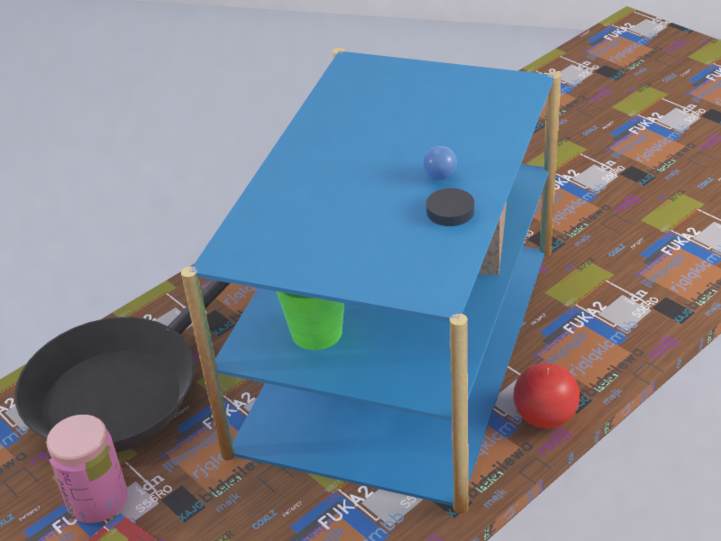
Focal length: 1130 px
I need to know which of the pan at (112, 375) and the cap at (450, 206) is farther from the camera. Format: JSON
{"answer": "pan"}
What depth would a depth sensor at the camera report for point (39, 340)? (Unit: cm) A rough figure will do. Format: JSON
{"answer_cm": 285}
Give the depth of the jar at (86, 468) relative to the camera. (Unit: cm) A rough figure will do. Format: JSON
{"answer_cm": 132}
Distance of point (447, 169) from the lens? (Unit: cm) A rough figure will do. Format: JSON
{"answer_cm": 134}
